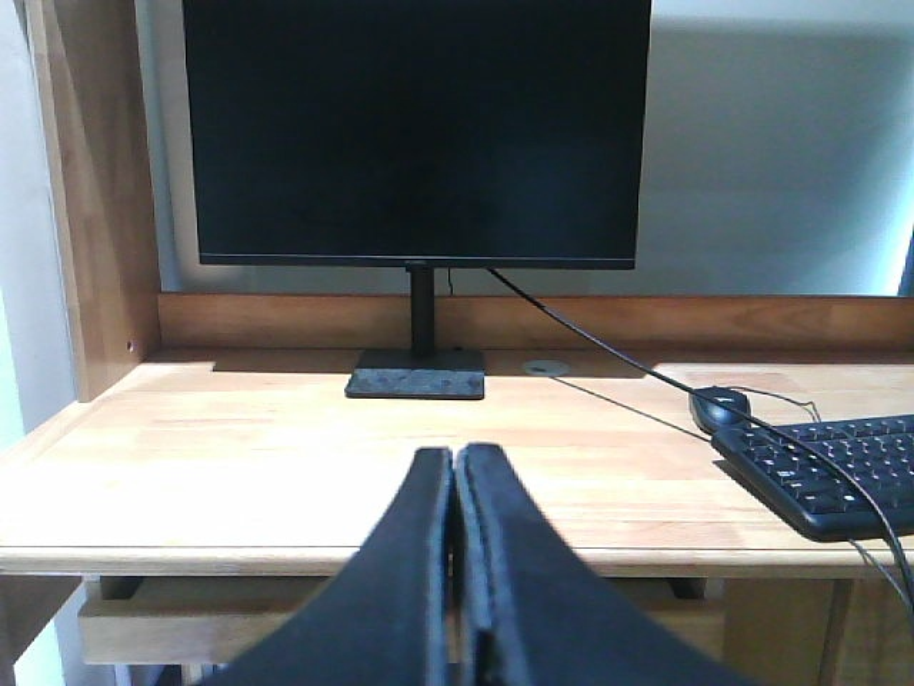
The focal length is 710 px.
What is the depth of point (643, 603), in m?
0.59
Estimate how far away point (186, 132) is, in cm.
104.4
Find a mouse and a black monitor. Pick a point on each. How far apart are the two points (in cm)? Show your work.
Mouse: pixel (717, 409), depth ~ 76.7 cm
Black monitor: pixel (416, 136), depth ~ 84.3 cm
Offset across the image ~ 45.6 cm
Depth offset = 84.3 - 76.7 = 7.6 cm
Straight-line distance = sqrt(offset across the image**2 + depth offset**2) = sqrt(45.6**2 + 7.6**2) = 46.2 cm
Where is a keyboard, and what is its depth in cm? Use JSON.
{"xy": [831, 478], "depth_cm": 61.5}
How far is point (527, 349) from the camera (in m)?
1.05
